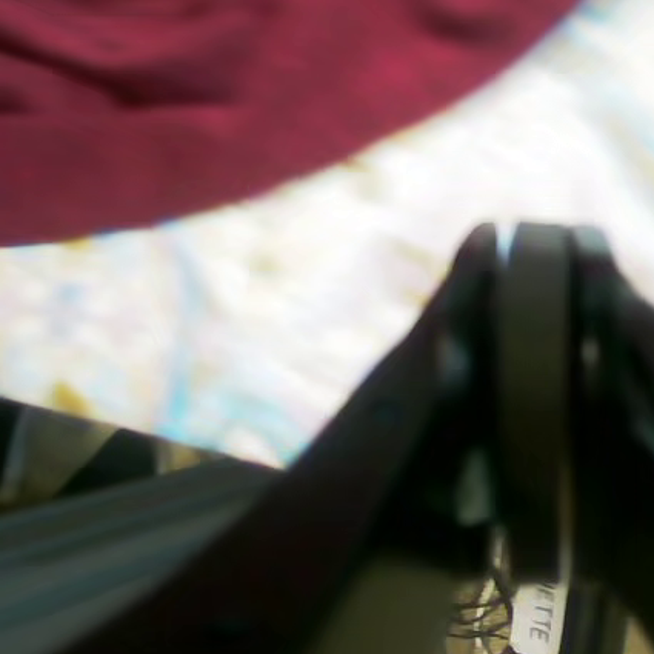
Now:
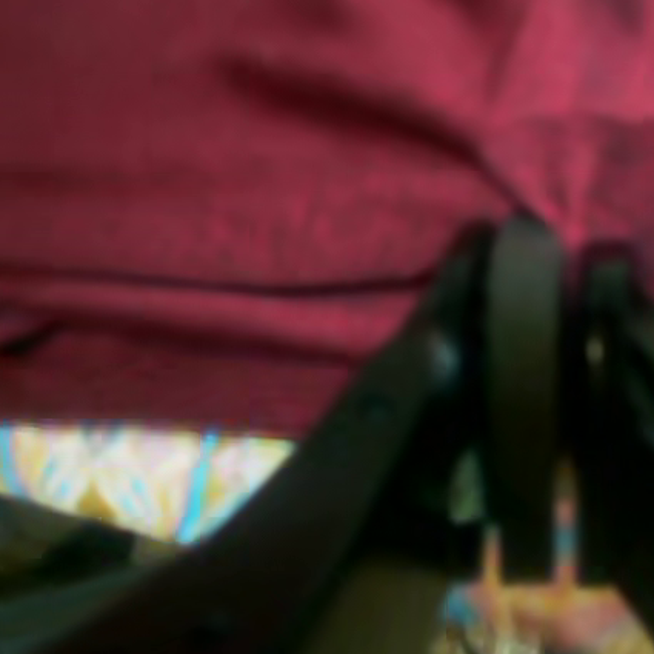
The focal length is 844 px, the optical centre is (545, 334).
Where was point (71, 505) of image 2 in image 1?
[41, 397]
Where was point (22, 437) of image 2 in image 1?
out of view
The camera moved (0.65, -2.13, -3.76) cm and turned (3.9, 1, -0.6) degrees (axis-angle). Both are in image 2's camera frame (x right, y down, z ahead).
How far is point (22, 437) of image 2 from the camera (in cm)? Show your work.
Same point in image 1: out of view, so can't triangulate
Depth by eye ≈ 25.4 cm
